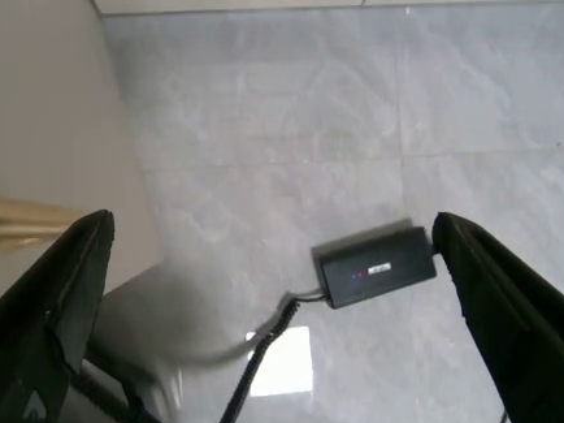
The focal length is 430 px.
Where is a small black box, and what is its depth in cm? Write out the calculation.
Pixel: (386, 262)
Edges: (368, 240), (384, 292)
Span in the image = sqrt((384 - 368)^2 + (292 - 240)^2) = 54 px
Actual span: about 9.7 cm
Distance from the camera = focal length * actual span / span in the image = 430 * 9.7 / 54 = 77.2 cm
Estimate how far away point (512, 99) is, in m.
0.829
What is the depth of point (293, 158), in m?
0.793
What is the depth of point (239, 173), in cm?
78.5
